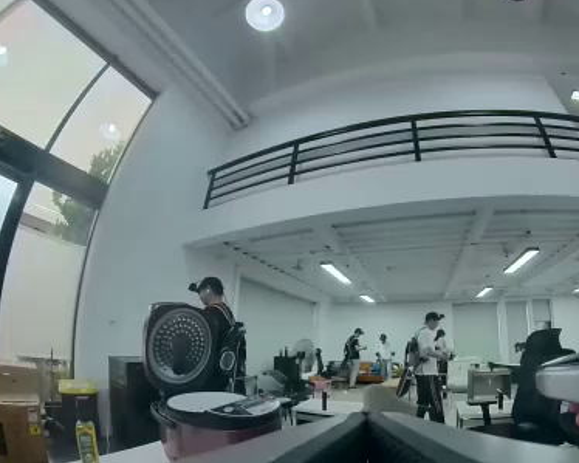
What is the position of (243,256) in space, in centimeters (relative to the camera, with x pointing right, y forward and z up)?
(-82.8, 438.3, -42.8)

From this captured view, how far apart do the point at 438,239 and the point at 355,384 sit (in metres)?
4.533

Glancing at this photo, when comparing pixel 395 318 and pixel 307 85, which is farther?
pixel 395 318

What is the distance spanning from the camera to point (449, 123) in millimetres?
2284

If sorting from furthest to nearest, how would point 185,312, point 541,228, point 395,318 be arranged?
1. point 395,318
2. point 541,228
3. point 185,312

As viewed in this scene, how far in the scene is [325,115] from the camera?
10.973 ft

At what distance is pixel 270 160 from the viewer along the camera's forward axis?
3438mm

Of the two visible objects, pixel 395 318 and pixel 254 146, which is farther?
pixel 395 318

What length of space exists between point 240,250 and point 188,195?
48.73 inches

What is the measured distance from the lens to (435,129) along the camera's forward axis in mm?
2336

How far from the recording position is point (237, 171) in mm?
3734

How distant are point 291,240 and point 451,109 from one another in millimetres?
2786

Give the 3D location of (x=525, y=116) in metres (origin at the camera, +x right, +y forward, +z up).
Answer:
(2.507, 1.831, 1.578)

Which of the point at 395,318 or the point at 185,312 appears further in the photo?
the point at 395,318

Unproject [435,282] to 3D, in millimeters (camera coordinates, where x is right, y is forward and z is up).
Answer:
(3188, 4399, -1023)

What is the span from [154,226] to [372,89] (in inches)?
135.43

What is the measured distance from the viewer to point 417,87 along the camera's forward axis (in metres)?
2.773

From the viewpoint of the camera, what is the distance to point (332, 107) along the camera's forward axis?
335.7 cm

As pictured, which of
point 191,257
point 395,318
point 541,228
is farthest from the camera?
point 395,318

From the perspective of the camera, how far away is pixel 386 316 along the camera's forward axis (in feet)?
17.613

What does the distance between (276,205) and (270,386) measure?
2.749 metres

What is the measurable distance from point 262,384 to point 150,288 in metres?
2.117

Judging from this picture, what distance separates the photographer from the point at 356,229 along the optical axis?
303.5 centimetres
